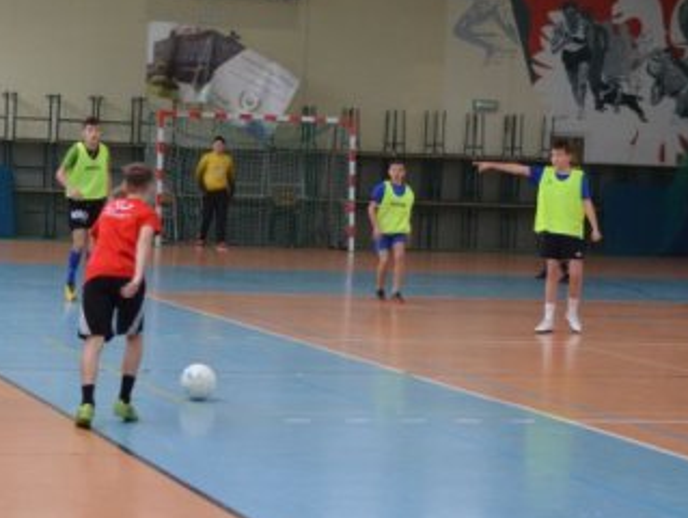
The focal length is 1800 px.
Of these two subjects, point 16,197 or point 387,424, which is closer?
point 387,424

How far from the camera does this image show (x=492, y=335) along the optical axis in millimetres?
19247

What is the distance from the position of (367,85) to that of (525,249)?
545 centimetres

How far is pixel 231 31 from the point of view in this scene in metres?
39.7

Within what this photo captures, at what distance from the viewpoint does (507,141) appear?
41.5 meters

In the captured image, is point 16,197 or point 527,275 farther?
point 16,197

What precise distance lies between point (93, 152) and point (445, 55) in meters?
20.9

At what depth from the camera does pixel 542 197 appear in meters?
20.2

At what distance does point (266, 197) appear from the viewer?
39366mm

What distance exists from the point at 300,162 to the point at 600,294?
45.5ft

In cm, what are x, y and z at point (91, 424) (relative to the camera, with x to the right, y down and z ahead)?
(-160, 104, 1134)

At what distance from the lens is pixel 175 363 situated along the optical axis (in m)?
15.1

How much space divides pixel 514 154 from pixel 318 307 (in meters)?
20.1

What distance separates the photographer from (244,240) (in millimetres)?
39265

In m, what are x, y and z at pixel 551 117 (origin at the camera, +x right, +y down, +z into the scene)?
(4.81, -3.28, 41.84)

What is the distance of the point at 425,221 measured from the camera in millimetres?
41741

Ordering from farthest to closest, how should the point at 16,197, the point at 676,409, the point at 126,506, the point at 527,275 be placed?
the point at 16,197, the point at 527,275, the point at 676,409, the point at 126,506

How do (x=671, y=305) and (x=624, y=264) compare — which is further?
(x=624, y=264)

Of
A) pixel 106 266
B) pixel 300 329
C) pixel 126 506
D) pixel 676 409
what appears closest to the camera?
pixel 126 506

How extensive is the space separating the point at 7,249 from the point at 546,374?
19.6 metres

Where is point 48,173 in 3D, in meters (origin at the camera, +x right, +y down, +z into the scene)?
(-6.47, -1.87, 39.33)

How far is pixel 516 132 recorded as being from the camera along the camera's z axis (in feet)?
137

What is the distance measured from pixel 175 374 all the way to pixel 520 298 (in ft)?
39.0
